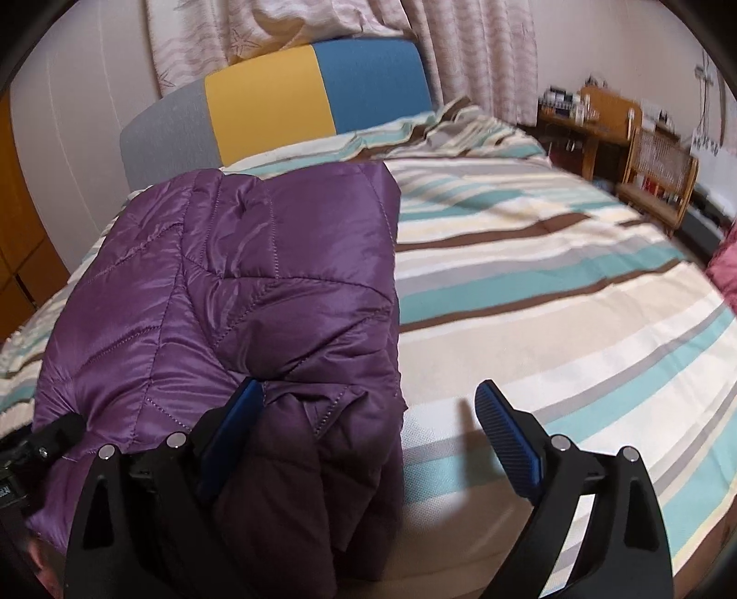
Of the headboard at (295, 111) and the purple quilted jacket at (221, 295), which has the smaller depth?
purple quilted jacket
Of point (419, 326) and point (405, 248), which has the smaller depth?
point (419, 326)
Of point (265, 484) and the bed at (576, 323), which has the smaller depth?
point (265, 484)
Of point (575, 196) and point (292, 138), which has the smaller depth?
point (575, 196)
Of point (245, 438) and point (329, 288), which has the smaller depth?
point (245, 438)
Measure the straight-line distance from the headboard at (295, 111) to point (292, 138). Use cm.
9.7
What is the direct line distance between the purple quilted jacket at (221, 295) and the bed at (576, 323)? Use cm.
20.7
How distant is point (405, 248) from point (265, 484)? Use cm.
19.8
